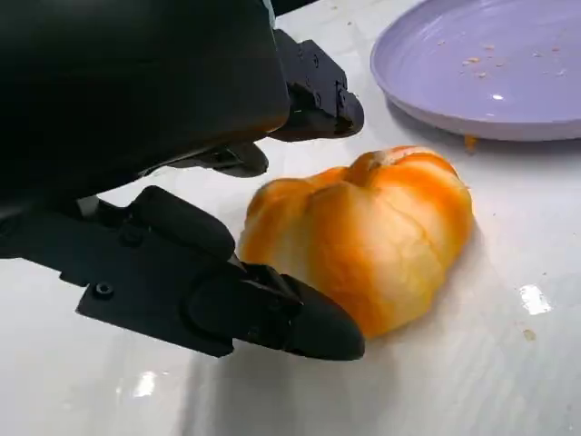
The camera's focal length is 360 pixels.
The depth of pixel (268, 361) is 15.8 cm.
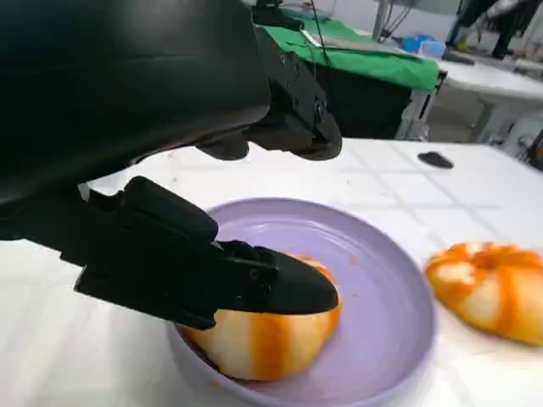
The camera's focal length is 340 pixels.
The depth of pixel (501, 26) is 201.7 cm.
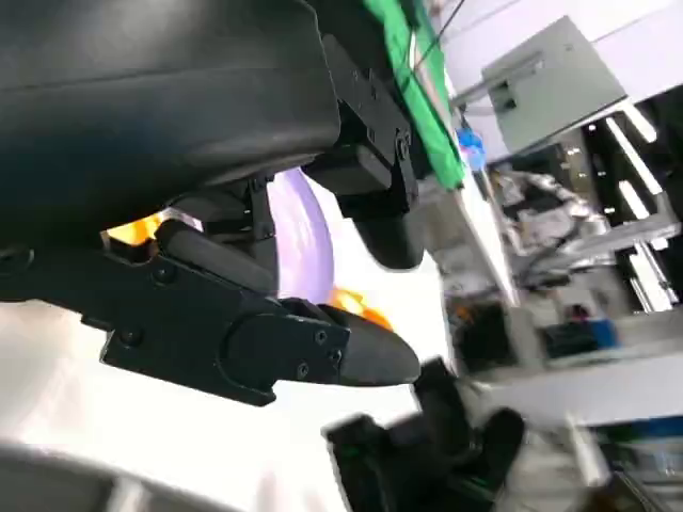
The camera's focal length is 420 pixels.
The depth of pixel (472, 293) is 270.4 cm.
